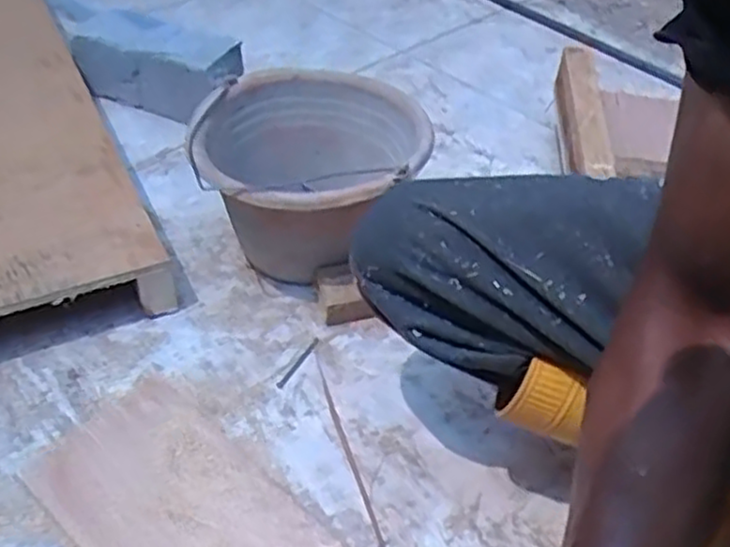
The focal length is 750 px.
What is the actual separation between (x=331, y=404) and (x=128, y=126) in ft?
1.815

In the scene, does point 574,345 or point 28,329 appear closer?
point 574,345

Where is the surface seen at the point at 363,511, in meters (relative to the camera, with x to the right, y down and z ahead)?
(-0.001, 0.206, 0.653)

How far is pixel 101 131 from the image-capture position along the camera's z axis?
891 mm

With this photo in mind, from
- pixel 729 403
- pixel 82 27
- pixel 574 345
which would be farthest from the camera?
pixel 82 27

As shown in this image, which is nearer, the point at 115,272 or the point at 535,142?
the point at 115,272

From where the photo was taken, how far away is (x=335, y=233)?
33.03 inches

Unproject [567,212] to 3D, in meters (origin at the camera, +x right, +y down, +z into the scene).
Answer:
(0.143, -0.043, 0.534)

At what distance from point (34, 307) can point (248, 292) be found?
22.4 centimetres

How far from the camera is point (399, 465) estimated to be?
688 millimetres

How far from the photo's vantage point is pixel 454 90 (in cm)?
119.4

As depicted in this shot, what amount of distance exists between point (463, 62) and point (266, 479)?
0.836 m

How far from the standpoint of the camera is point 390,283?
0.548 metres

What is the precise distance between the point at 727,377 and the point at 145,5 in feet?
3.918

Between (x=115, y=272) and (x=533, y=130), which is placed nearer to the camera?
(x=115, y=272)

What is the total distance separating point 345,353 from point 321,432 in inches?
4.17

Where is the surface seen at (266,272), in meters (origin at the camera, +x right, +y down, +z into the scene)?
(-0.110, -0.001, 0.832)

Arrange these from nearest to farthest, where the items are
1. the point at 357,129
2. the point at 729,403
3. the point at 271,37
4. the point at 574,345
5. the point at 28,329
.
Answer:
the point at 729,403 < the point at 574,345 < the point at 28,329 < the point at 357,129 < the point at 271,37

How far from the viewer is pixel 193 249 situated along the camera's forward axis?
84.5cm

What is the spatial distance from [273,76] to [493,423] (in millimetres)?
453

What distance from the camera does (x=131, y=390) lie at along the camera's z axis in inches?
28.02

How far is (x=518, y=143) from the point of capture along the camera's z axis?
42.66 inches

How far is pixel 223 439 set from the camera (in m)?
0.682
